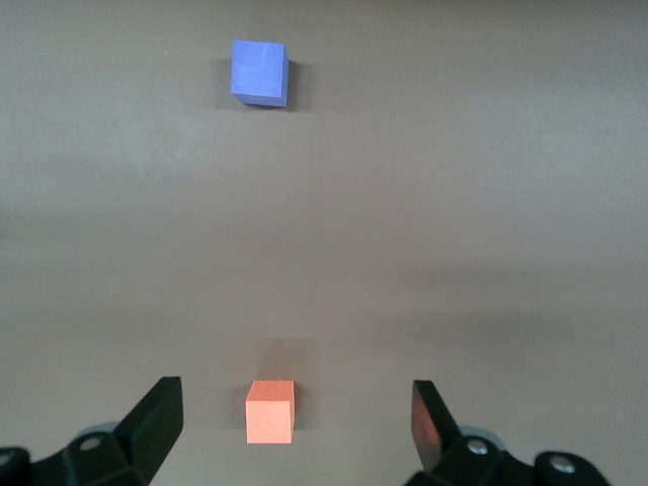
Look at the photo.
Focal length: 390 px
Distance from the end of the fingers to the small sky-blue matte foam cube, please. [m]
0.406 meters
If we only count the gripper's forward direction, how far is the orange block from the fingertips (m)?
0.357 meters
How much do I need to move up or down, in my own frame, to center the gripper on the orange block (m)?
0.194 meters down
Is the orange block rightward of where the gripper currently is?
no
